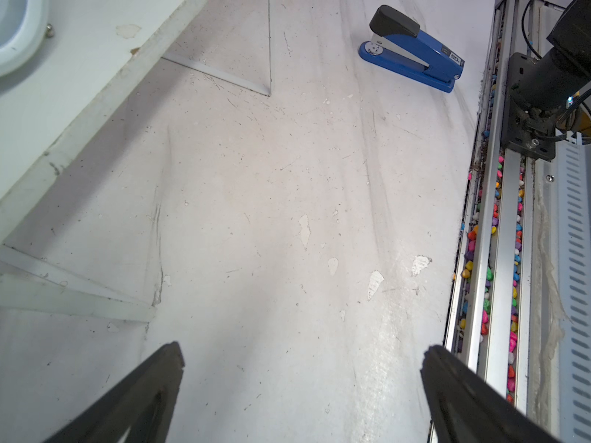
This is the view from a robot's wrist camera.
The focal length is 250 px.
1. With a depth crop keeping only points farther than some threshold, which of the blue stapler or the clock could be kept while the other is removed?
The blue stapler
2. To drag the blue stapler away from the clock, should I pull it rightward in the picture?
Yes
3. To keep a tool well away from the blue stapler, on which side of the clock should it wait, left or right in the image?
Left
